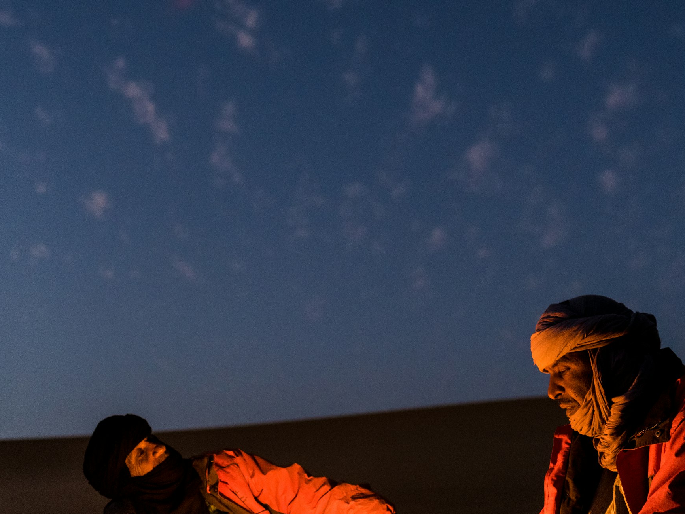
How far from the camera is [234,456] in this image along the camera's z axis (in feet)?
18.8

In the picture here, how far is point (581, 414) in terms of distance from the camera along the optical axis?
12.9 ft

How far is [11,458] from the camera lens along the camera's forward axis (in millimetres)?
29484

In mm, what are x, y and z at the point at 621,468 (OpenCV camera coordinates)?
(1244, 968, 3802)

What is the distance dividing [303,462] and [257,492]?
1912 cm

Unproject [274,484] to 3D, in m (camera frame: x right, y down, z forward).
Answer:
(-0.48, 1.61, 5.64)

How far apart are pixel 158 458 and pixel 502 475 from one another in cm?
1527

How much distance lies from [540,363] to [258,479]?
2558mm

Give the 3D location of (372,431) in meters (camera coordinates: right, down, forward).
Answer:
(1.14, 7.02, 32.44)

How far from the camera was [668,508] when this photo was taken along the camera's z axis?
128 inches

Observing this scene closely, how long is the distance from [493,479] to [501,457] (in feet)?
12.3

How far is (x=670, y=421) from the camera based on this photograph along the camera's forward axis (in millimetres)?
3580

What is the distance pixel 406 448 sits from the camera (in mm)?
26315

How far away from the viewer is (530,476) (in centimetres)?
1908

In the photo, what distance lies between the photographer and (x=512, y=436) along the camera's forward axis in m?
27.6

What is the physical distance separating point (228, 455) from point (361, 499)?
3.31 ft

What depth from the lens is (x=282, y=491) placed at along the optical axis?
18.5 ft
